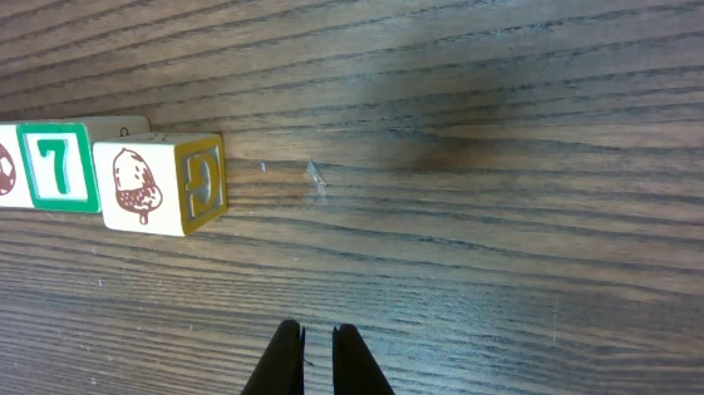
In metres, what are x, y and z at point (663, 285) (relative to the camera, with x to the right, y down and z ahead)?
(0.095, 0.027, 0.129)

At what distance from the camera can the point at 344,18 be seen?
0.129 metres

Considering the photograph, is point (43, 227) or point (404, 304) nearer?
point (404, 304)

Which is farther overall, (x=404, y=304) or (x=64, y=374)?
(x=64, y=374)

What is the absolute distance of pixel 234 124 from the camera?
14.6 cm

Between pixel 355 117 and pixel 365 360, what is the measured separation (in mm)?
83

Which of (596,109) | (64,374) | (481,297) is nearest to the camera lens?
(596,109)

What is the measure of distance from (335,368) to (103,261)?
145 mm

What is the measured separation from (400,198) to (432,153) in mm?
18

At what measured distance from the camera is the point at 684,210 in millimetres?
123

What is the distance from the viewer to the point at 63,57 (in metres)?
0.154

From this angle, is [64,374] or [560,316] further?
[64,374]

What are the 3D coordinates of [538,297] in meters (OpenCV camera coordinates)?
(0.062, 0.033, 0.138)

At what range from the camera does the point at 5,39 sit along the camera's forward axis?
0.517ft

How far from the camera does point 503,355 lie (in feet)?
0.480

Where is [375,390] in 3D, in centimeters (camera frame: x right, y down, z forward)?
(0.4, 3.1, 6.5)

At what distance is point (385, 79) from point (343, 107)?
0.054 ft

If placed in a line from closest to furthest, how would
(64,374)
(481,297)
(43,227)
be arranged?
(481,297) → (43,227) → (64,374)

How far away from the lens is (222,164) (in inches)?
5.83

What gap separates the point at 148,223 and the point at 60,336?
0.120 metres

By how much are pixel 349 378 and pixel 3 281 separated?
8.45 inches

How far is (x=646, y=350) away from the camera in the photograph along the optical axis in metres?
0.135

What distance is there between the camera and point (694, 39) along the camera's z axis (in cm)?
11.2
